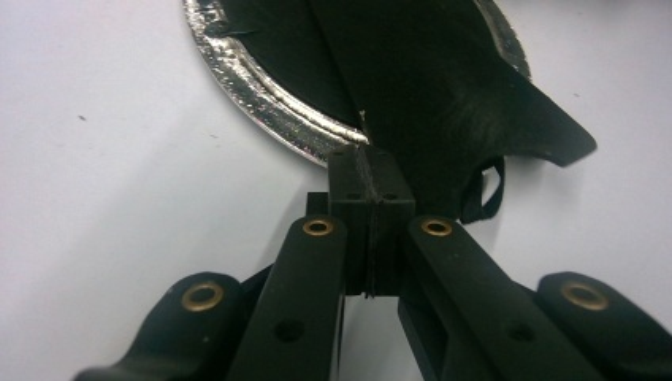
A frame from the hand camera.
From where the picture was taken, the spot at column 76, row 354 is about 8.7 cm away.
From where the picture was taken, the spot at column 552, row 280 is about 6.1 cm away.
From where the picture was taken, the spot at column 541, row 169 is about 12.4 cm away.
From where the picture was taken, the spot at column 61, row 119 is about 11.7 cm away.
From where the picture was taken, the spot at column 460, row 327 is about 5.3 cm away.
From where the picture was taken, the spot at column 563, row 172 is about 12.4 cm away.
